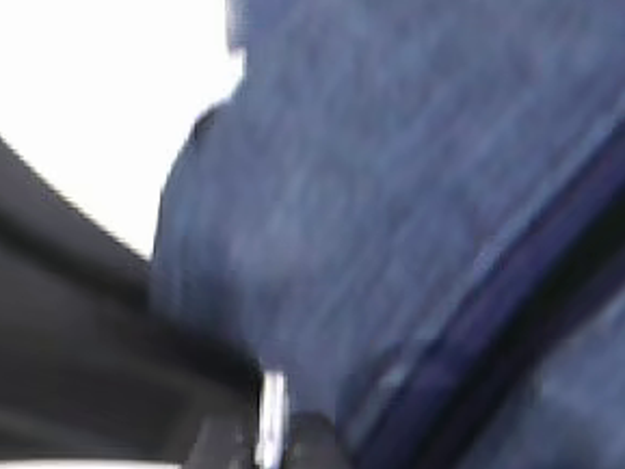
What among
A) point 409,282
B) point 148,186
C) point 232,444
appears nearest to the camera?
point 232,444

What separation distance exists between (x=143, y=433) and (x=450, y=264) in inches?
2.17

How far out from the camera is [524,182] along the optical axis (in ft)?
0.466

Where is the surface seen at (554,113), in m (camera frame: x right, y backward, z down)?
(0.032, -0.145, -0.016)

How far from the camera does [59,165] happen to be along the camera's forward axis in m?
0.440

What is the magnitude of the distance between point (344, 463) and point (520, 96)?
6.4cm

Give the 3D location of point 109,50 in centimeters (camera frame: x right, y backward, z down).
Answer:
(-9.0, -46.9, -8.1)

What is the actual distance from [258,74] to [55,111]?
0.323 metres

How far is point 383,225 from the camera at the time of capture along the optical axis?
145mm

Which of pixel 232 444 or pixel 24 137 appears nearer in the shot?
pixel 232 444

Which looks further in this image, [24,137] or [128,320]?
[24,137]

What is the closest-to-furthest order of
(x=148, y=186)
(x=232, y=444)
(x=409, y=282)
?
(x=232, y=444) → (x=409, y=282) → (x=148, y=186)

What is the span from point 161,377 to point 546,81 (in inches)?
2.69

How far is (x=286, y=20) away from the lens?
0.512 feet

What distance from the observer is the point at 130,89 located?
1.477 ft

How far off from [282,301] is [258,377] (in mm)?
14

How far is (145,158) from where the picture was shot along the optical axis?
424 mm

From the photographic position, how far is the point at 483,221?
141 millimetres

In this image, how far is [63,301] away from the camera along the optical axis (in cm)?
15.0

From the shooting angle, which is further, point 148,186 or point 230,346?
point 148,186

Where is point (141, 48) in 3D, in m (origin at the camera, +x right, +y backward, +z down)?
(-0.075, -0.463, -0.081)

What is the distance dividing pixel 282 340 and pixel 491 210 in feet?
0.112

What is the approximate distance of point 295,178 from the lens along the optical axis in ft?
0.492
